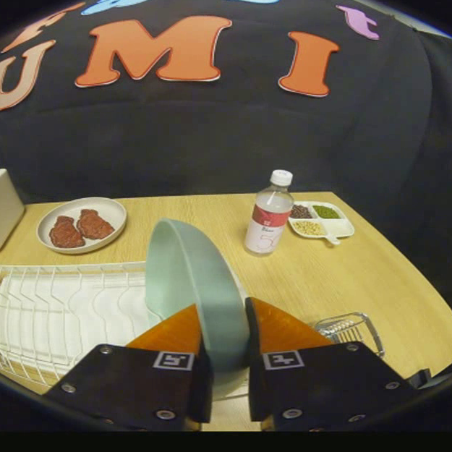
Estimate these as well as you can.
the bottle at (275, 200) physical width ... 5.8 cm
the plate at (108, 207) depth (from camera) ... 51.4 cm
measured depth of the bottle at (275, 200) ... 35.1 cm
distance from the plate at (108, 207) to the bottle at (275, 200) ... 38.4 cm
